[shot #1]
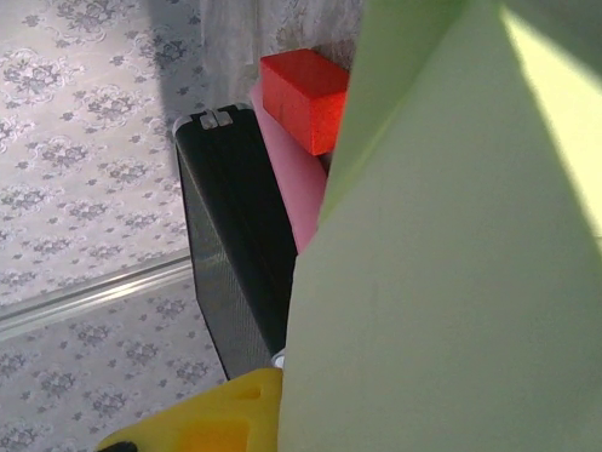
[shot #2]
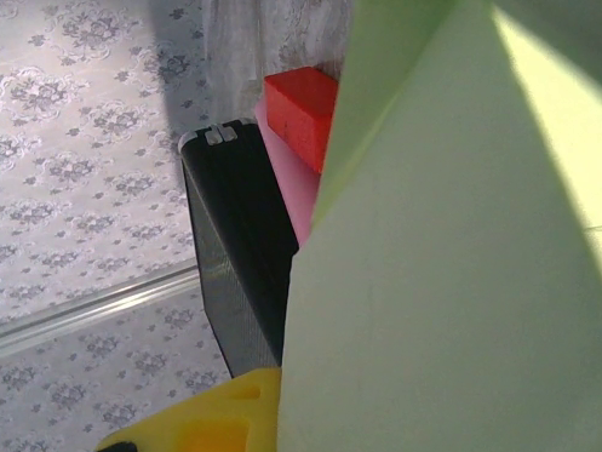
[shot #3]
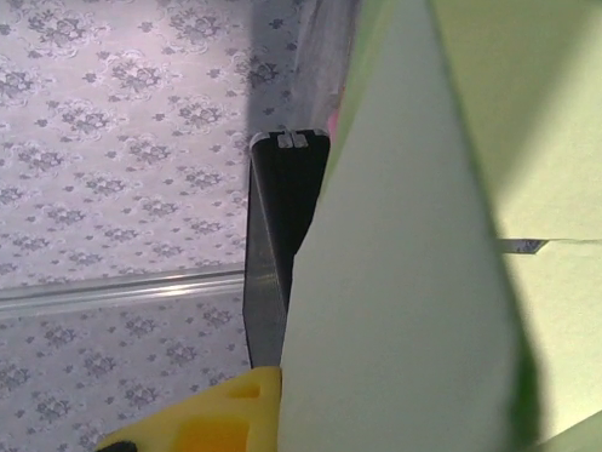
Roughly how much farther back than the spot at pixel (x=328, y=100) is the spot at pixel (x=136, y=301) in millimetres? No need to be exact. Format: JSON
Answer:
{"estimate_mm": 442}
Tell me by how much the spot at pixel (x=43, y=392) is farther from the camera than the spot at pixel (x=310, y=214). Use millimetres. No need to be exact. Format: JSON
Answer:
{"estimate_mm": 400}
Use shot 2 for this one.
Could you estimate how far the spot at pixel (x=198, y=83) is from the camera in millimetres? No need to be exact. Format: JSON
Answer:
{"estimate_mm": 528}
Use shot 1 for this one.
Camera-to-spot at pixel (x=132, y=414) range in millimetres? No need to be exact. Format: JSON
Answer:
{"estimate_mm": 707}
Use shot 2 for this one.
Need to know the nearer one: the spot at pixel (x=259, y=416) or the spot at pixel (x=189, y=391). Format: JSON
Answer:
{"estimate": "spot at pixel (x=259, y=416)"}
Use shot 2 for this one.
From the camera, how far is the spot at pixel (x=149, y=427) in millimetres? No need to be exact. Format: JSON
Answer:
{"estimate_mm": 68}
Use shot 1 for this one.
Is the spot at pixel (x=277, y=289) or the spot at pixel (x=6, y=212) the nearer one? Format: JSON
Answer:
{"estimate": "spot at pixel (x=277, y=289)"}
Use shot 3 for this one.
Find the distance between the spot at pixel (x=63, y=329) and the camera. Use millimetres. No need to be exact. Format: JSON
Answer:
{"estimate_mm": 777}
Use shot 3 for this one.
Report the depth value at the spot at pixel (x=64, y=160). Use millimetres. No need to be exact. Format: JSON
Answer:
{"estimate_mm": 567}
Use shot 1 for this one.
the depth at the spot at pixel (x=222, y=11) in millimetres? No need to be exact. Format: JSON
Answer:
{"estimate_mm": 368}
